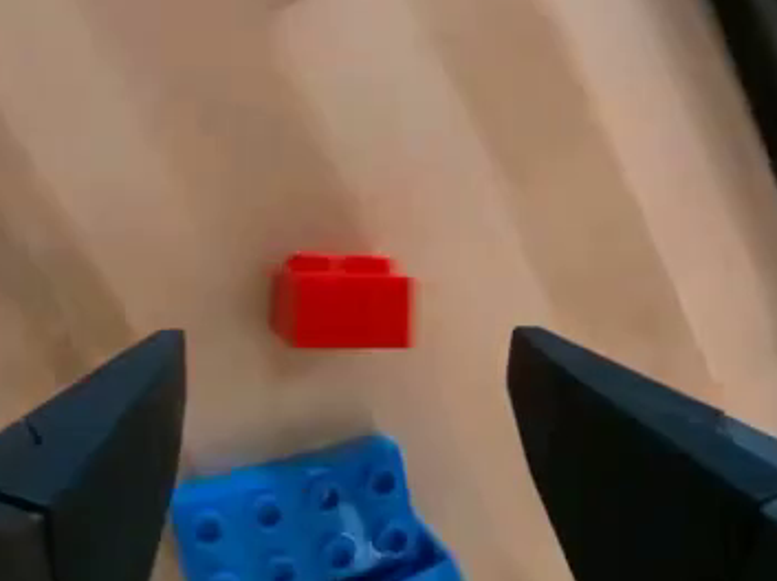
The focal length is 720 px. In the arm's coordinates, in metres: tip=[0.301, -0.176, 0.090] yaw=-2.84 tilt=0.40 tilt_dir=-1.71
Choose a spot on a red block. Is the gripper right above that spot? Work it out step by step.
Red block: pixel (342, 298)
Spot straight below the gripper: (286, 320)
Gap right in the image ≈ 0.013 m
Gap up in the image ≈ 0.006 m
Image right, in the arm's axes = (cos(yaw), sin(yaw)) = (cos(-2.84), sin(-2.84)) = (-0.955, -0.297)
Image up, in the arm's axes = (-sin(yaw), cos(yaw)) = (0.297, -0.955)
Move = gap right × image right + gap up × image up = 0.013 × (-0.955, -0.297) + 0.006 × (0.297, -0.955) = (-0.011, -0.010) m
Goal = tip + move = (0.301, -0.176) + (-0.011, -0.010) = (0.290, -0.186) m
Length of the move = √((-0.011)² + (-0.010)²) = 0.015 m
Lined up (within 0.02 m)? 0.015 < 0.02, so yes
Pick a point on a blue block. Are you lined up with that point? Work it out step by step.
Blue block: pixel (293, 524)
Spot straight below the gripper: (286, 320)
Gap right in the image ≈ 0.003 m
Gap up in the image ≈ -0.054 m
Image right, in the arm's axes = (cos(yaw), sin(yaw)) = (cos(-2.84), sin(-2.84)) = (-0.955, -0.297)
Image up, in the arm's axes = (-sin(yaw), cos(yaw)) = (0.297, -0.955)
Move = gap right × image right + gap up × image up = 0.003 × (-0.955, -0.297) + (-0.054) × (0.297, -0.955) = (-0.019, 0.051) m
Goal = tip + move = (0.301, -0.176) + (-0.019, 0.051) = (0.282, -0.125) m
Length of the move = √((-0.019)² + 0.051²) = 0.054 m
Lined up (within 0.02 m)? 0.054 ≥ 0.02, so no
